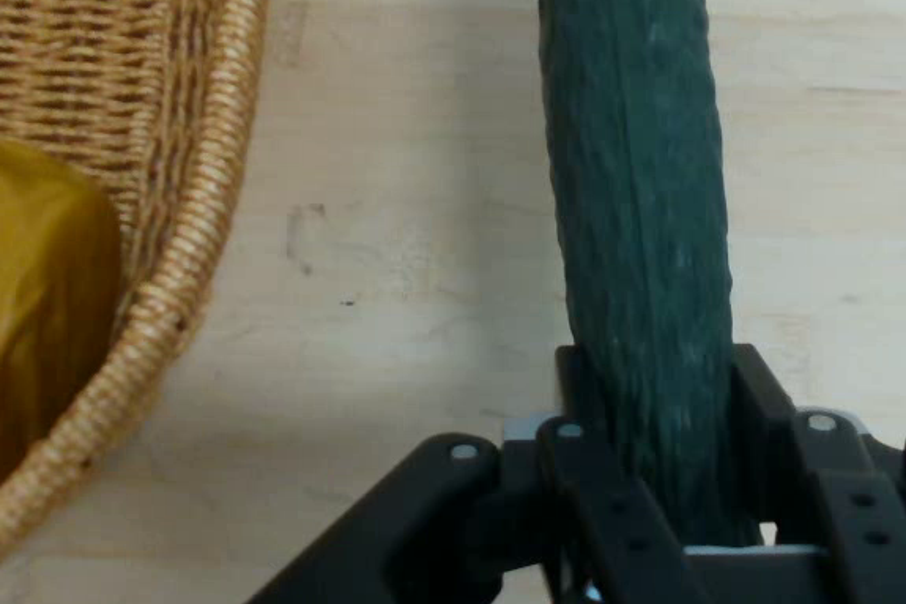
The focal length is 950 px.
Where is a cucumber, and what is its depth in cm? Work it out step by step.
Location: (640, 213)
Endpoints: (559, 237), (727, 221)
Size in pixels = sqrt((727 - 559)^2 + (237 - 221)^2) = 169 px
True size ≈ 3.2 cm
Depth = focal length * true size / size in pixels = 950 * 3.2 / 169 = 18.0 cm
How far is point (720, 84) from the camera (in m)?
0.291
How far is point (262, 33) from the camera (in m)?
0.223
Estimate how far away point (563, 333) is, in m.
0.267
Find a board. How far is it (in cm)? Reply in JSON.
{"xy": [394, 229], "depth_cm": 27.6}
